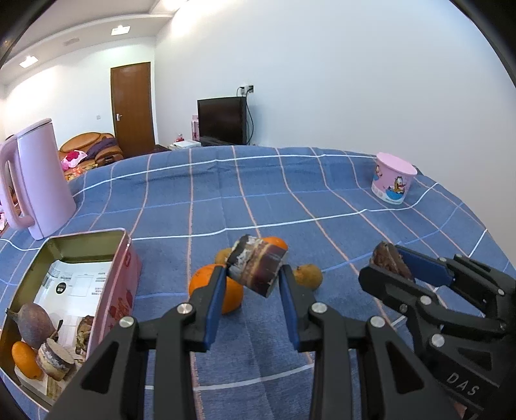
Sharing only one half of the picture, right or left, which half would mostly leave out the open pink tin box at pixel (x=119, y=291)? Right.
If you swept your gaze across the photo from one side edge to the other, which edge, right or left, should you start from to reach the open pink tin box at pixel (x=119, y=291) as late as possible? Right.
